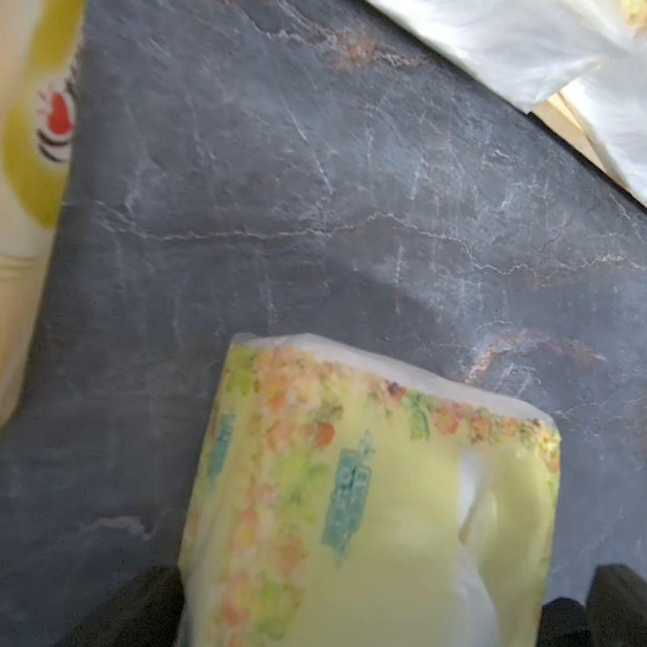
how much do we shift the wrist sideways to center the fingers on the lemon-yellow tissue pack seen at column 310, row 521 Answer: I'd say 1.2cm left.
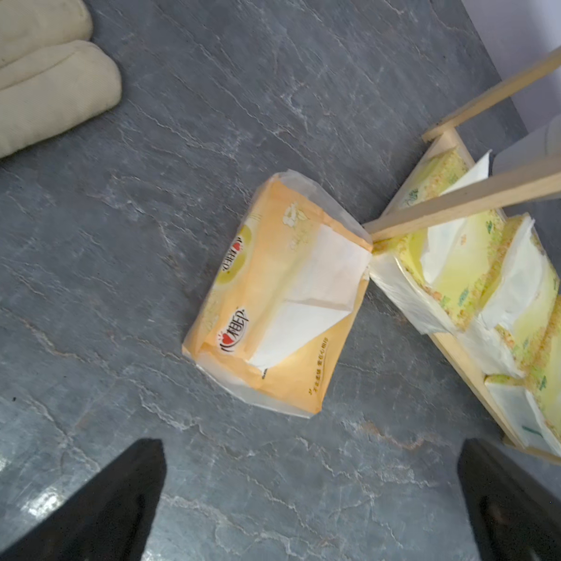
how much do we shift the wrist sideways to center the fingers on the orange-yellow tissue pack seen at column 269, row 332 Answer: I'd say 2.4cm left.
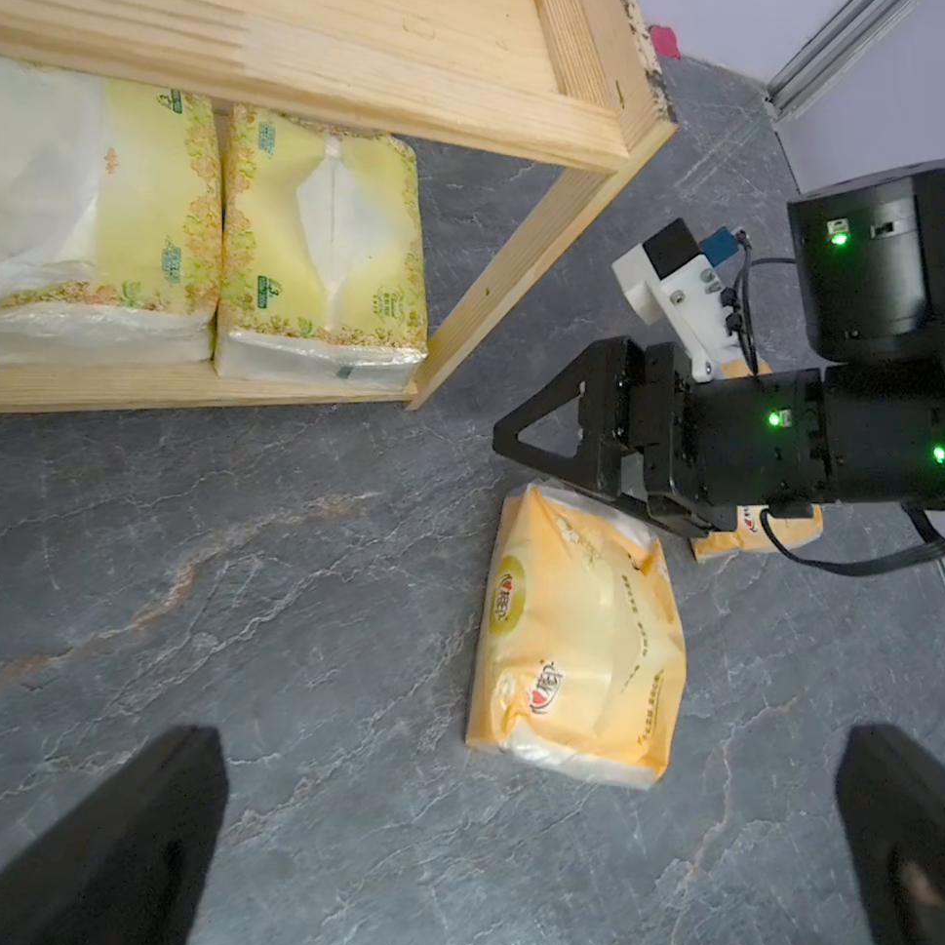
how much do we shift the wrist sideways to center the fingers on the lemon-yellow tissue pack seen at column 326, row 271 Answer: I'd say 9.0cm left.
